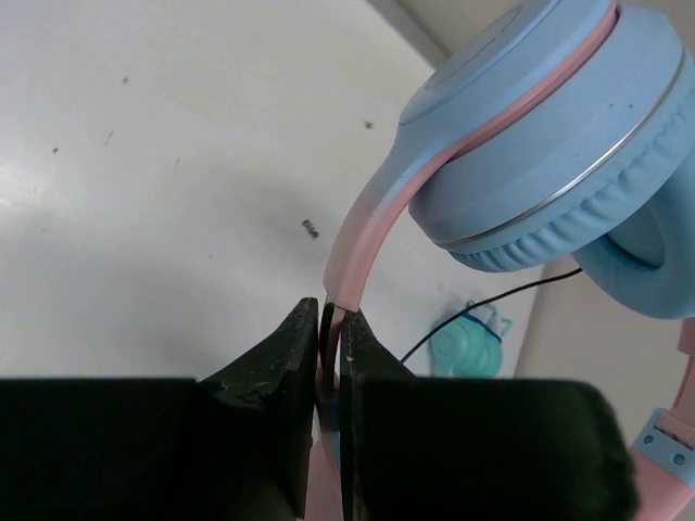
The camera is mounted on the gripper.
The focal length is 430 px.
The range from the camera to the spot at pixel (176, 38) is forty-two centimetres.
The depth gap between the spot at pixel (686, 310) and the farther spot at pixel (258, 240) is thirty-five centimetres.
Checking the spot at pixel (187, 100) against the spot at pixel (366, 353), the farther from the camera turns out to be the spot at pixel (187, 100).
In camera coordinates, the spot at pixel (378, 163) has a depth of fifty-nine centimetres.
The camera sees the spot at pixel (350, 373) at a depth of eight centimetres.
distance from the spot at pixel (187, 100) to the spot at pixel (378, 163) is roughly twenty-six centimetres
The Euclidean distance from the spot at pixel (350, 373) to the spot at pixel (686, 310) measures thirteen centimetres.
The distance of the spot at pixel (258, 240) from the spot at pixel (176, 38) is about twenty-two centimetres.
